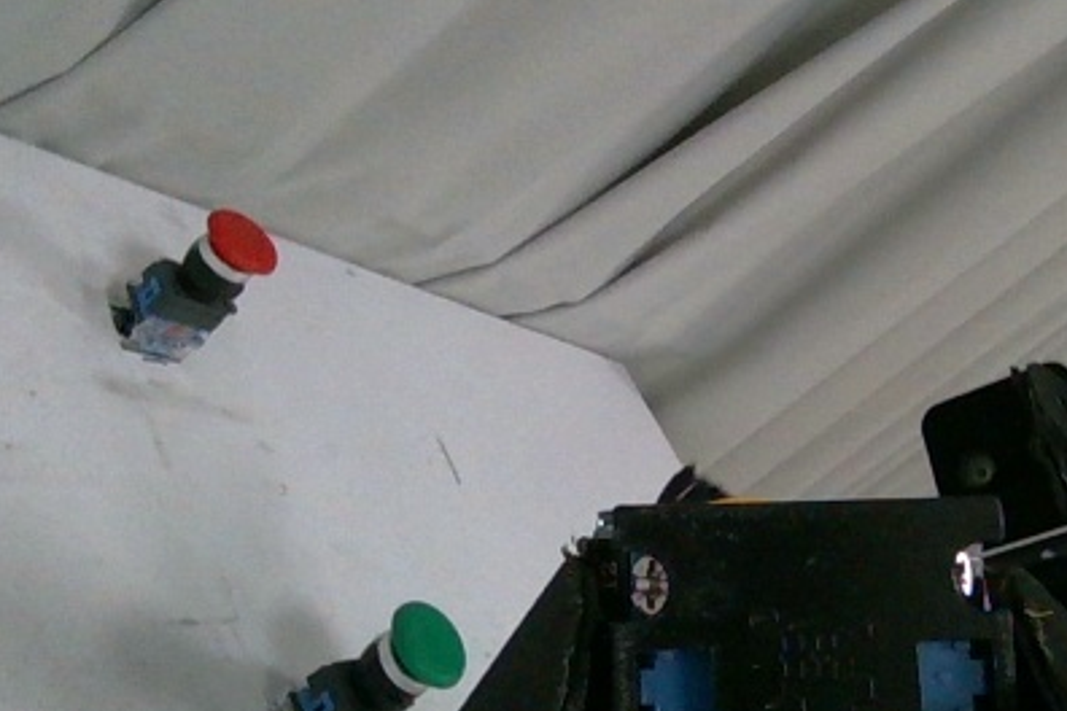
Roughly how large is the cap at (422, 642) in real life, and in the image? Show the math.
Real size ≈ 3.9 cm
Edges: (394, 613), (460, 680)
Size in pixels = √((460 - 394)² + (680 - 613)²) = 94 px
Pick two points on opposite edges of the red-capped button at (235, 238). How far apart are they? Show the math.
Real size ≈ 3.7 cm
Edges: (211, 214), (270, 273)
Size in pixels = √((270 - 211)² + (273 - 214)²) = 83 px
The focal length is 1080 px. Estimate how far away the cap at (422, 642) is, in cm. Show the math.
Depth = focal length · real size / size in pixels = 1080 · 3.9 / 94 = 44.8 cm
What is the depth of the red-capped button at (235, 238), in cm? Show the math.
Depth = focal length · real size / size in pixels = 1080 · 3.7 / 83 = 48.1 cm
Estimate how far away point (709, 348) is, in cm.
106.7
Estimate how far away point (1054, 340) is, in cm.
136.7
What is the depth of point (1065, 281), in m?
1.235
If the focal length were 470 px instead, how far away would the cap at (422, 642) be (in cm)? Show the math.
Depth = focal length · real size / size in pixels = 470 · 3.9 / 94 = 19.5 cm
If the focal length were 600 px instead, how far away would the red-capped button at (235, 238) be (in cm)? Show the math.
Depth = focal length · real size / size in pixels = 600 · 3.7 / 83 = 26.7 cm
